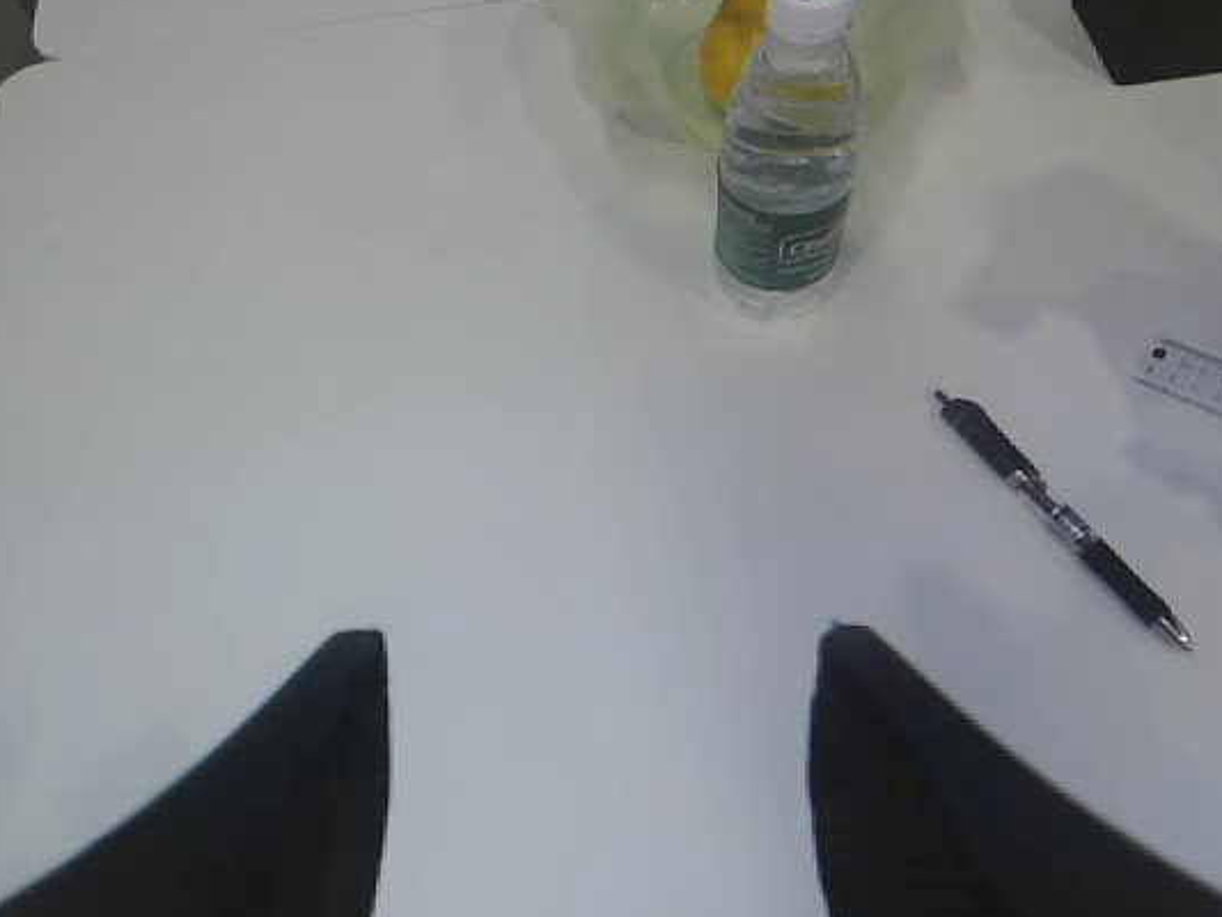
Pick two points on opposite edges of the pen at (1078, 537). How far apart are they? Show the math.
Physical span ≈ 14.3 cm
Opposite edges: (943, 393), (1183, 648)
Span in the image = sqrt((1183 - 943)^2 + (648 - 393)^2) = 350 px
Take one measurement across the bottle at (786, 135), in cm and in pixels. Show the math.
Physical span ≈ 5.6 cm
Opposite edges: (724, 124), (857, 148)
Span in the image = sqrt((857 - 724)^2 + (148 - 124)^2) = 135 px
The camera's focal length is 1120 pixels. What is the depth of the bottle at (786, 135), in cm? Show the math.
Depth = focal length * physical span / span in the image = 1120 * 5.6 / 135 = 46.5 cm
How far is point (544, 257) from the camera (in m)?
0.588
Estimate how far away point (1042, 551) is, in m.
0.483
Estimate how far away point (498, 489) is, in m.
0.518
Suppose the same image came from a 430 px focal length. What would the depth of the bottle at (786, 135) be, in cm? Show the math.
Depth = focal length * physical span / span in the image = 430 * 5.6 / 135 = 17.8 cm
